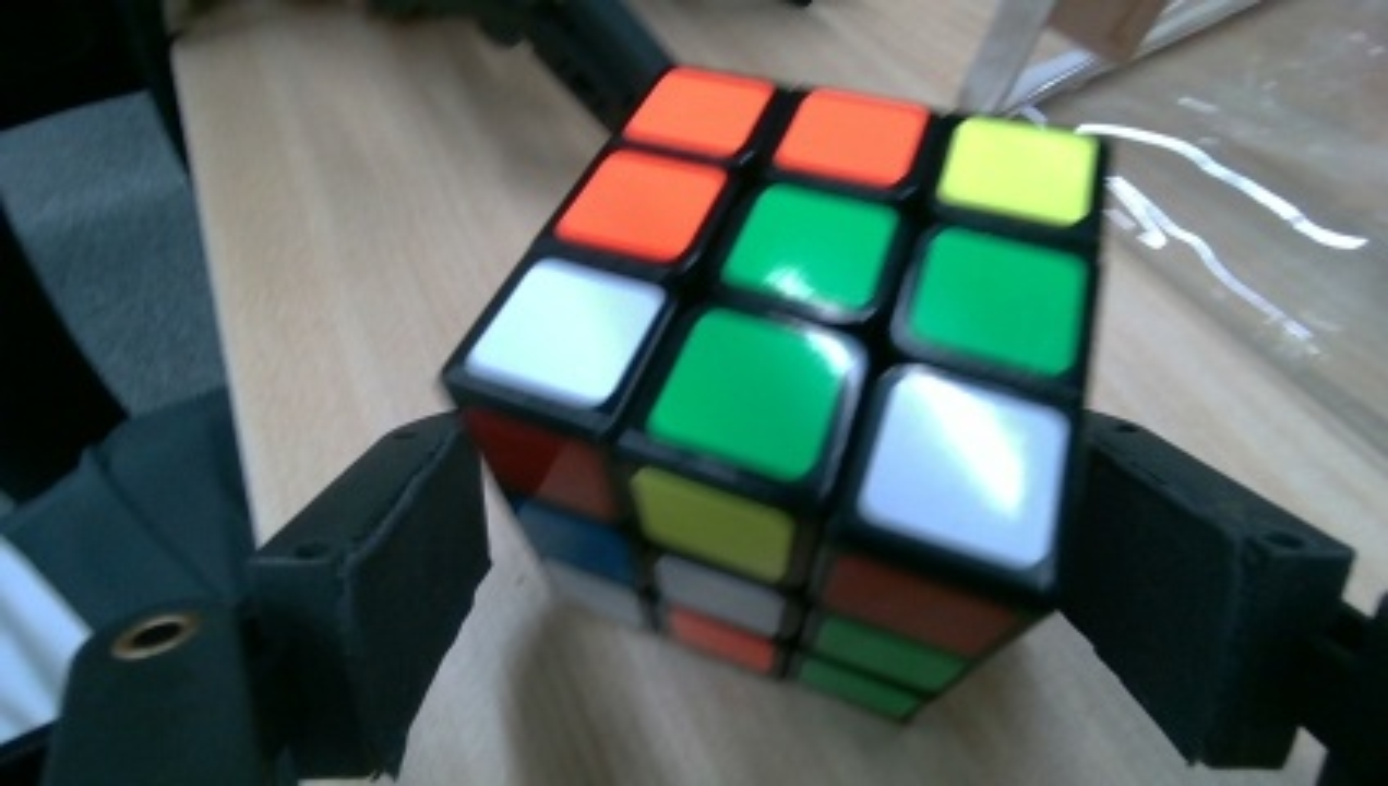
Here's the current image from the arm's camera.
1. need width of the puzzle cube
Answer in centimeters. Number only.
5.1
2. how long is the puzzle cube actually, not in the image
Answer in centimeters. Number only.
7.4
